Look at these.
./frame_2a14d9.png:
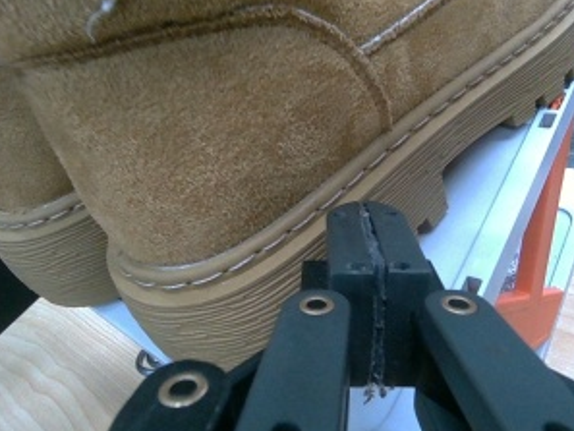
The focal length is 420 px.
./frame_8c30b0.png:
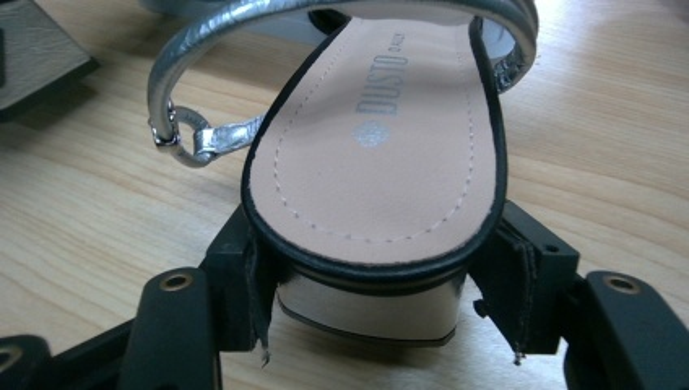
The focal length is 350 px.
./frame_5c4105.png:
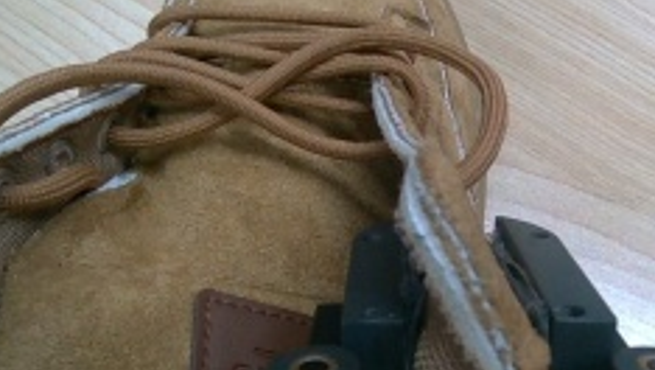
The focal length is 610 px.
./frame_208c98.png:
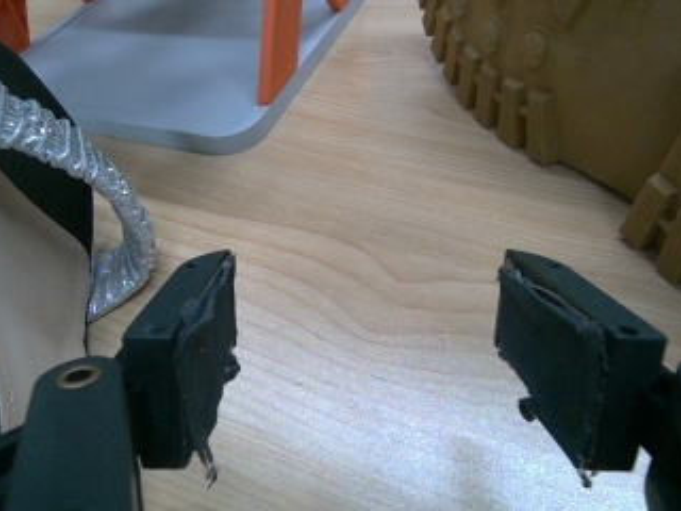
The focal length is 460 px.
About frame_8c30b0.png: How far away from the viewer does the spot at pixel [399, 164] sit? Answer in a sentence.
That's 2.8 inches.
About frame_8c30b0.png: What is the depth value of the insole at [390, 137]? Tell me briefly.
2.9 inches or so.
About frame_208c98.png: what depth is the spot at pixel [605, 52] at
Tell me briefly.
Around 6.4 inches.
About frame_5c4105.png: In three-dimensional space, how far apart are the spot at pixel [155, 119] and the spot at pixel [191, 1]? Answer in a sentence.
The distance is about 2.5 inches.
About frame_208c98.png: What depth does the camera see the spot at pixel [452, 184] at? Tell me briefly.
8.5 inches from the camera.
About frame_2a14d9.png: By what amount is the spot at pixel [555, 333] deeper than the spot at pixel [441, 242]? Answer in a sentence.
It's 4.9 inches farther away.
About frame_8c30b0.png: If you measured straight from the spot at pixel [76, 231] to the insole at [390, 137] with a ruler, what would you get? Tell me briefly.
Straight line: 5.3 inches.
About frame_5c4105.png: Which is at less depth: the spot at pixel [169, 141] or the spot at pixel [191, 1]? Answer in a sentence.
The closer one is the spot at pixel [169, 141].
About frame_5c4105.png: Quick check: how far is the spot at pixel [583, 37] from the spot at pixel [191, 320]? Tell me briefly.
About 8.3 inches, straight-line.
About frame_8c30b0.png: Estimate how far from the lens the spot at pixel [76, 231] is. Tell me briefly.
5.4 inches from the camera.
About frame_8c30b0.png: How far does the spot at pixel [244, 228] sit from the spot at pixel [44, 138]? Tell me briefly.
6.1 inches or so.
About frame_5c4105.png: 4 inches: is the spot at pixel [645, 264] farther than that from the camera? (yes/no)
Yes
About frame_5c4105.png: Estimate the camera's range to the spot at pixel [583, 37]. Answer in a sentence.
The spot at pixel [583, 37] sits about 9.6 inches away.
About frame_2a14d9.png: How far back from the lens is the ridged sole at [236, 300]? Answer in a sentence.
I'd estimate 4.3 inches.
